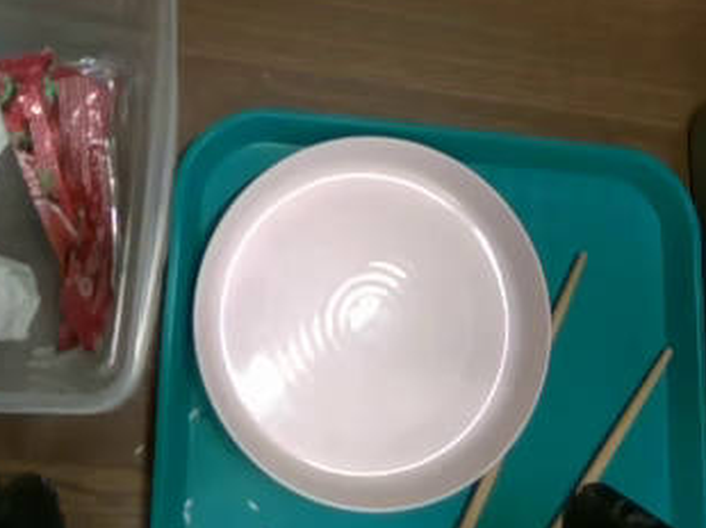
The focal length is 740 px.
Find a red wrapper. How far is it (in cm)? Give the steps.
Pixel: (58, 99)
Edges: (47, 52), (111, 317)
Span in pixels = sqrt((111 - 47)^2 + (317 - 52)^2) = 273 px
True span ≈ 12.5 cm
Distance = focal length * true span / span in pixels = 740 * 12.5 / 273 = 33.9 cm
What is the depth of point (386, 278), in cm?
39.1
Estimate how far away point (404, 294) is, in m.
0.392
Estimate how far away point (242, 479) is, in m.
0.362
